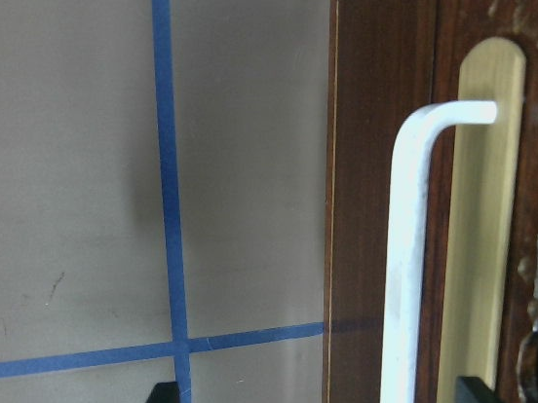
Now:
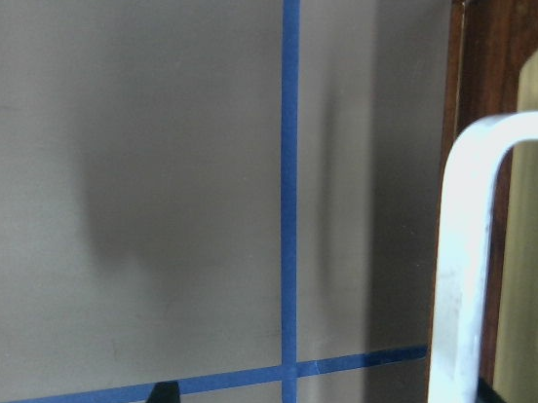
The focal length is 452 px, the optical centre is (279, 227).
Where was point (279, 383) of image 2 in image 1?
[171, 358]
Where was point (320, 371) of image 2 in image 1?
[212, 347]
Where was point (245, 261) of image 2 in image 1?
[128, 243]
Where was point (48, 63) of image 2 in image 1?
out of view
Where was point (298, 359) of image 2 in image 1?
[190, 336]
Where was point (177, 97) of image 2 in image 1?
[50, 90]
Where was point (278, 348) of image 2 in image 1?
[168, 325]
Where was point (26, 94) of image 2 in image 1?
out of view
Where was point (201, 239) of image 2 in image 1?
[82, 223]
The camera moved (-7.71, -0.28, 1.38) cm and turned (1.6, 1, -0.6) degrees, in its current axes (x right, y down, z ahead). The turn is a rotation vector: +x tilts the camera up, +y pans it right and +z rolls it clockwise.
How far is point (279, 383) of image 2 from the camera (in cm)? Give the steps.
Match in image 1: (171, 358)
Lens distortion: small
Without the rotation = (171, 358) rotated by (-1.6, -1, 0.6) degrees = (160, 371)
Shift in x = 160 - 279 = -119 px
Pixels from centre = 160 - 279 = -119 px
Depth = (focal length × move right - pixels from centre × move ahead) / shift = (452 × (-7.71) - (-119) × 1.38) / (-119) = (-3484.92 - (-164.22)) / (-119) = -3320.7 / (-119) = 27.9 cm
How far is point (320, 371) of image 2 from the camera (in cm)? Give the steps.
Match in image 1: (212, 347)
Lens distortion: small
Without the rotation = (212, 347) rotated by (-1.6, -1, 0.6) degrees = (202, 360)
Shift in x = 202 - 320 = -118 px
Pixels from centre = 202 - 279 = -77 px
Depth = (focal length × move right - pixels from centre × move ahead) / shift = (452 × (-7.71) - (-77) × 1.38) / (-118) = (-3484.92 - (-106.26)) / (-118) = -3378.66 / (-118) = 28.6 cm
